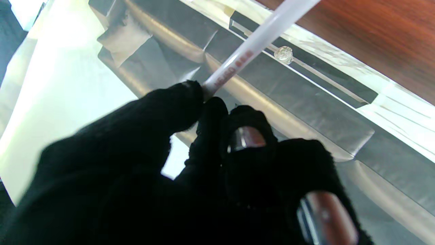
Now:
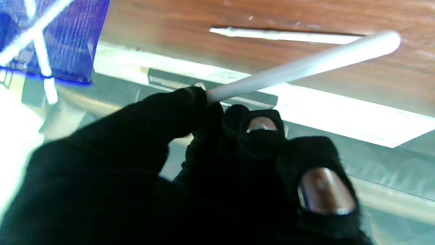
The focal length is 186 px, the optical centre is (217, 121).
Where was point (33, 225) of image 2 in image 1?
on the gripper
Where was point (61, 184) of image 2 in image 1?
on the gripper
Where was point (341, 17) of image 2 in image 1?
out of view
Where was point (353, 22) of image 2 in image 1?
out of view
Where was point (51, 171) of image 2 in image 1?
on the gripper
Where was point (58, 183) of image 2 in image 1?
on the gripper
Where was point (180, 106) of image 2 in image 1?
on the gripper
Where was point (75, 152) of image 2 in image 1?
on the gripper
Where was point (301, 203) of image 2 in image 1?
on the gripper
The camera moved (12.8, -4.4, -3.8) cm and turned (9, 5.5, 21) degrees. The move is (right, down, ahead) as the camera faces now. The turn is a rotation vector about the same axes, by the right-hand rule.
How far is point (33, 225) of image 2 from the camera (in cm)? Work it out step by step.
Same point in image 1: it moves with the camera, so can't triangulate
Depth by eye ≈ 4.5 cm
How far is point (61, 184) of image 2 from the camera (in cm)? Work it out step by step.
Same point in image 1: it moves with the camera, so can't triangulate
Depth by eye ≈ 5.2 cm
